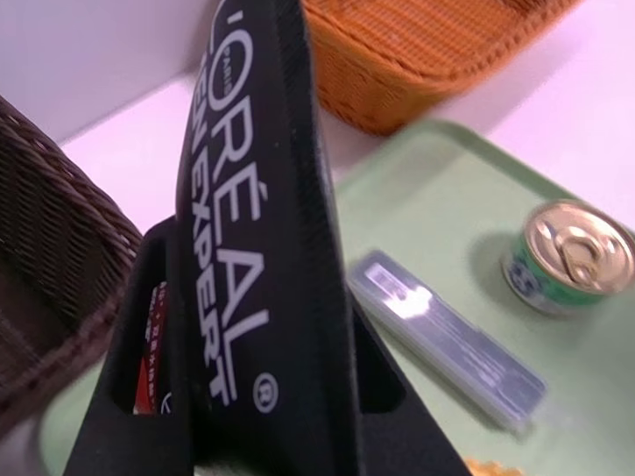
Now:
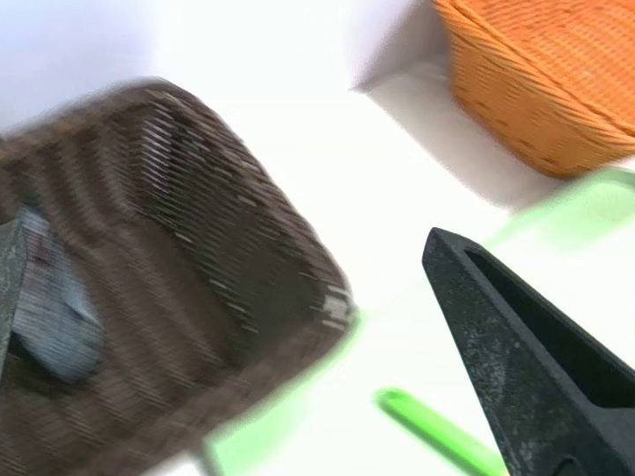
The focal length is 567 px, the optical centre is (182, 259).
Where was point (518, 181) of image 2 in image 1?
[345, 144]
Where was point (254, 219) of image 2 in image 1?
[50, 200]
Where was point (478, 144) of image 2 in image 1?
hidden
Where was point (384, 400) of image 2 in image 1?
hidden
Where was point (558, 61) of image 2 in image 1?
[369, 28]
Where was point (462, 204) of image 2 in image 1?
hidden
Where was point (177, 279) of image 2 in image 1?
out of view
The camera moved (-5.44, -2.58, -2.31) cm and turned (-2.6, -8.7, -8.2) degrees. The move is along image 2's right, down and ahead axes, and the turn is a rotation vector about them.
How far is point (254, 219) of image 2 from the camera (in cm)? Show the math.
Same point in image 1: (50, 200)
Lens distortion: small
Without the rotation = (50, 200) rotated by (2.6, 8.7, 8.2) degrees = (149, 164)
Parallax in x = 149 − 254 = -105 px
Pixels from centre = 149 − 182 = -33 px
Depth = (focal length × move right − pixels from centre × move ahead) ÷ parallax = (567 × (-5.44) − (-33) × (-2.31)) ÷ (-105) = (-3084.48 − 76.23) ÷ (-105) = -3160.71 ÷ (-105) = 30.1 cm
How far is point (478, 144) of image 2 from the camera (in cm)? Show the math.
Same point in image 1: hidden, so can't triangulate
Estimated depth ≈ 44.3 cm
